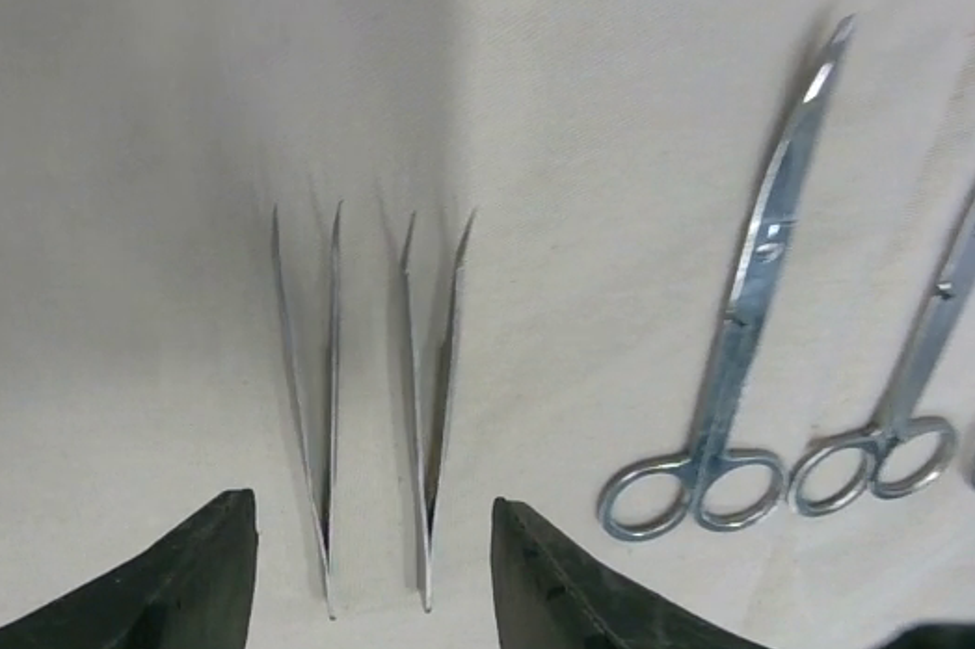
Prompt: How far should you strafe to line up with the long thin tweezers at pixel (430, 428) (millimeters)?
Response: 14 millimeters right

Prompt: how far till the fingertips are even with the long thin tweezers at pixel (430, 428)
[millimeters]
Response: around 37 millimeters

